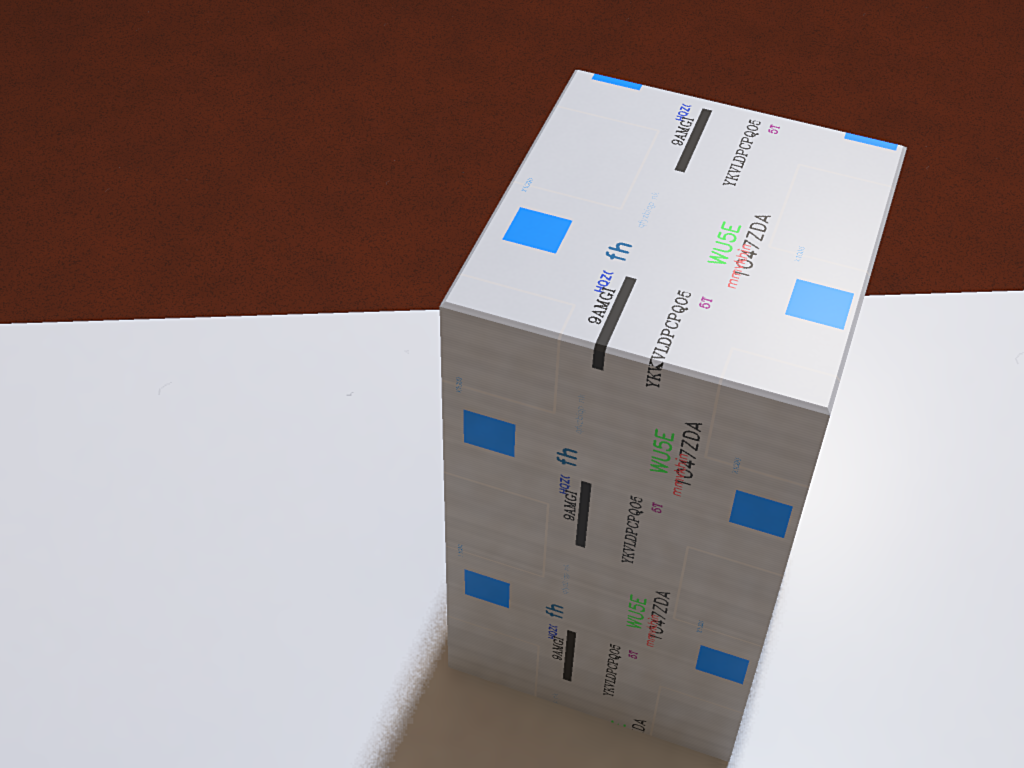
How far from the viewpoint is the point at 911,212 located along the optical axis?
1431mm

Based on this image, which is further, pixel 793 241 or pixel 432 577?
pixel 432 577

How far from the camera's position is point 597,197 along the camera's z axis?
0.853ft

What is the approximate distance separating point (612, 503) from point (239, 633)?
11.7 centimetres

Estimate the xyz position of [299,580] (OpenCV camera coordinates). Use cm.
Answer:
(-5.2, 4.9, 34.7)

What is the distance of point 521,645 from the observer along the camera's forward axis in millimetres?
312

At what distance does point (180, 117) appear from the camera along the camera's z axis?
1.509m

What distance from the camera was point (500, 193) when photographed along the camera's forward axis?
4.714ft

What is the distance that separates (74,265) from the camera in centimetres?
135.3

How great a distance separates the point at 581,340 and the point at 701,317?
0.070 ft

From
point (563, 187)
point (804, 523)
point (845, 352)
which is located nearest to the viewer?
point (845, 352)

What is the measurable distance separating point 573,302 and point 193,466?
163 mm

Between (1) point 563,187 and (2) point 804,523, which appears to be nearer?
(1) point 563,187

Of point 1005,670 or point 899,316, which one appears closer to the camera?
point 1005,670

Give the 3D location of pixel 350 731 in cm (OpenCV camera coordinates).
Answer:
(-3.7, 7.9, 32.0)

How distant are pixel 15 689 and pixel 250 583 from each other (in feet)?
0.193

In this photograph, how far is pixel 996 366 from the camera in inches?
15.75

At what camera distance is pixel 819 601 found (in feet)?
1.134

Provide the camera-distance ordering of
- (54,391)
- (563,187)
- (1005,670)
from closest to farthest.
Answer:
(563,187), (1005,670), (54,391)

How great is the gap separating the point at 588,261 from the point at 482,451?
0.142ft

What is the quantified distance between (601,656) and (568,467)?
0.202 feet

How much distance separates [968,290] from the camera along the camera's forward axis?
135.6cm

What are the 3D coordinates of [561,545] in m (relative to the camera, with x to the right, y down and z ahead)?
(0.010, 0.032, 0.279)
